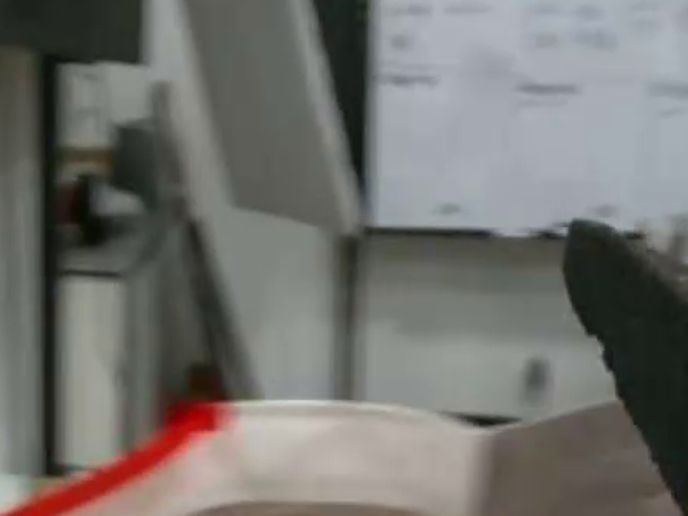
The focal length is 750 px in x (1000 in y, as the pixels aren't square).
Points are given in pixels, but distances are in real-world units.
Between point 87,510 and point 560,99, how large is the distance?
2712mm

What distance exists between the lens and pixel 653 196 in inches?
112.94

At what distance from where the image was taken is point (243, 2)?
157.8cm

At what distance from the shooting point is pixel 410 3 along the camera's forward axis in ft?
8.885

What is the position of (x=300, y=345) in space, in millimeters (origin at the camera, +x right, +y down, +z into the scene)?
(-187, 255, 2973)

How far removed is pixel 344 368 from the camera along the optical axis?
2.993 m

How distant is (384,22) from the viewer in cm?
269.8

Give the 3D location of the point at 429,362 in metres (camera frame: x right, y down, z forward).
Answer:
(0.302, 0.300, 3.025)

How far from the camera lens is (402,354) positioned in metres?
3.008

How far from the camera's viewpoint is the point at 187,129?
109.01 inches

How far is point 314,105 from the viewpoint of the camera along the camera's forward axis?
1.539 m

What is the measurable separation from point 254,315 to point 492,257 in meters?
0.909

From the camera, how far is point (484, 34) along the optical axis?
9.028 ft

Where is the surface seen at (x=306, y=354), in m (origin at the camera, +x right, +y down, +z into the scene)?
(-0.163, 0.283, 2.980)
